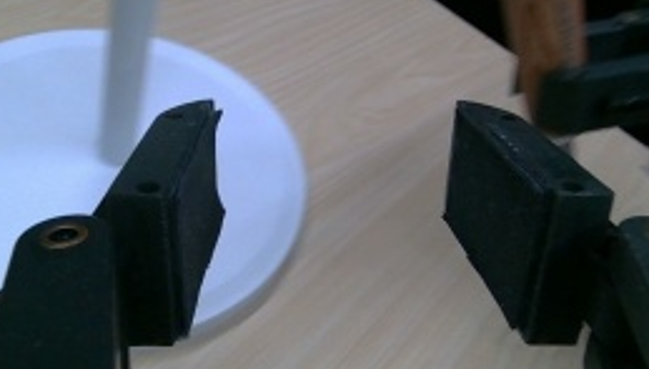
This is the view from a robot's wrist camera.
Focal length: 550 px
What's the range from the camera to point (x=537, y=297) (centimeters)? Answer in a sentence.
Point (x=537, y=297) sits 8.4cm from the camera.
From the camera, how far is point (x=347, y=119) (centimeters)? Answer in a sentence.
The depth of point (x=347, y=119) is 38.2cm.
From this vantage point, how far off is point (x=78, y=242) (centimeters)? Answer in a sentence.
The distance between the lens and point (x=78, y=242) is 6.9cm.
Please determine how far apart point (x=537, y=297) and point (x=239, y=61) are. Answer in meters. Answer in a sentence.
From point (x=537, y=297) to point (x=239, y=61) it is 0.331m.
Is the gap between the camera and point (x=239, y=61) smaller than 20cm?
no
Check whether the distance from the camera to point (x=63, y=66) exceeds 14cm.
yes
